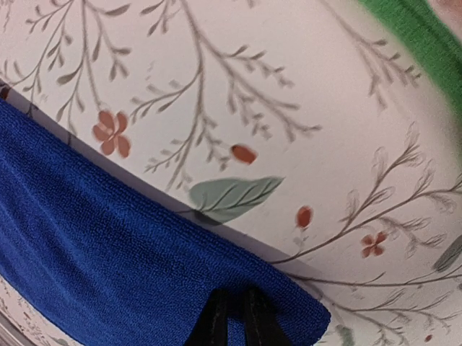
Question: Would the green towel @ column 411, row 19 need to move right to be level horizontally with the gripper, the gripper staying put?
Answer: Nope

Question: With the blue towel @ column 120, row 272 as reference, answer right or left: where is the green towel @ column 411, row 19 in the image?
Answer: Right

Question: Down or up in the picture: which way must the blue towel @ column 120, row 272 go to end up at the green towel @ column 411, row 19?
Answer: Up

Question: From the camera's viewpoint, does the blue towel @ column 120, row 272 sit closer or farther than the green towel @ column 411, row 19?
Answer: Farther

